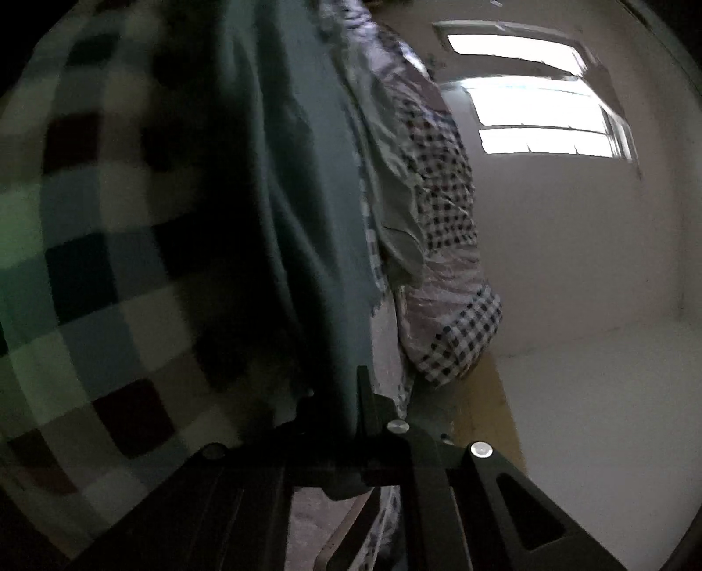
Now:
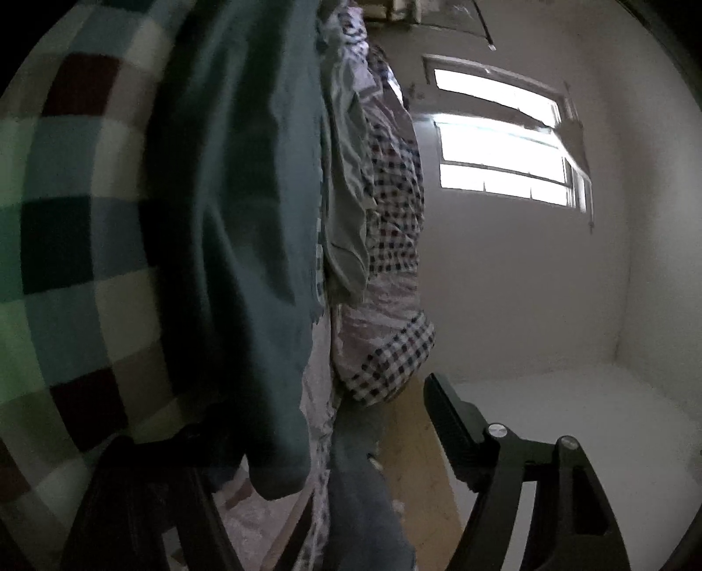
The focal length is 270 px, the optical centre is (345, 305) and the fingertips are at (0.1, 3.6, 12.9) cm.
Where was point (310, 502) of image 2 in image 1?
[375, 493]
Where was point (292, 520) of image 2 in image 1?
[352, 511]
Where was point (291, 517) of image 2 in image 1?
[353, 509]
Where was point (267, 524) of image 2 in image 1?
[323, 515]
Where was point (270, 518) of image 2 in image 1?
[326, 509]
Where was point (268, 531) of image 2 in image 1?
[324, 521]
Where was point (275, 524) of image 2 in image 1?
[333, 515]
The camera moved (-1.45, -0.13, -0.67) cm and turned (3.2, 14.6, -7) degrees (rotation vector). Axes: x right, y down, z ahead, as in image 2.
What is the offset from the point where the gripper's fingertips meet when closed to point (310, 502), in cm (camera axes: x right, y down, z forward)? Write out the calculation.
In image 1: (375, 493)
Lens distortion: too large to triangulate
Estimated depth ≈ 25.5 cm
Right of the camera ≈ -4.2 cm
Down from the camera ≈ 23.3 cm
From the fingertips = (right, down, depth) − fingertips = (-4.2, 23.3, 25.5) − (0.1, 3.6, 12.9) = (-4.3, 19.7, 12.6) cm
Between the fingers? no
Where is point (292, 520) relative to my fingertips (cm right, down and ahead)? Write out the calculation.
In image 1: (352, 511)
Lens distortion: too large to triangulate
Estimated depth ≈ 19.3 cm
Right of the camera ≈ -5.1 cm
Down from the camera ≈ 20.6 cm
From the fingertips = (right, down, depth) − fingertips = (-5.1, 20.6, 19.3) − (0.1, 3.6, 12.9) = (-5.2, 17.0, 6.4) cm
Between the fingers? no
